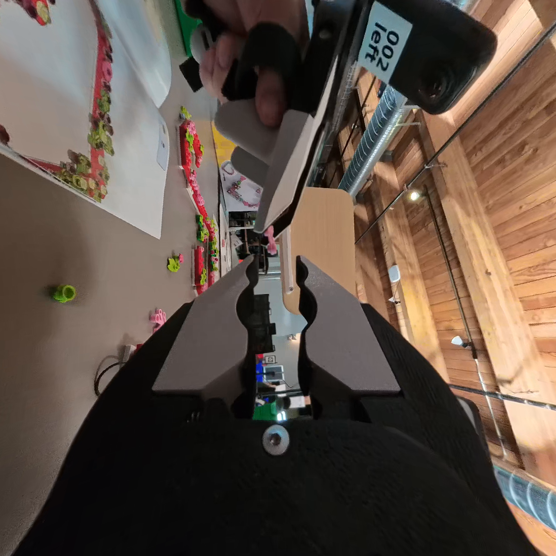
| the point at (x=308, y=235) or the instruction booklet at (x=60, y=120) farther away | The point at (x=308, y=235) |
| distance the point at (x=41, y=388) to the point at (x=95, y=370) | 1.2 inches |
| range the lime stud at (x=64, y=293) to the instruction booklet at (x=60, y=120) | 3.0 inches |
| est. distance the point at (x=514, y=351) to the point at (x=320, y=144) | 120.0 inches |
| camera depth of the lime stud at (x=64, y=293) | 4.0 inches |
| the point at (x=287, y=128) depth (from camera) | 4.7 inches |
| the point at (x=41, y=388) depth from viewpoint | 3.5 inches |
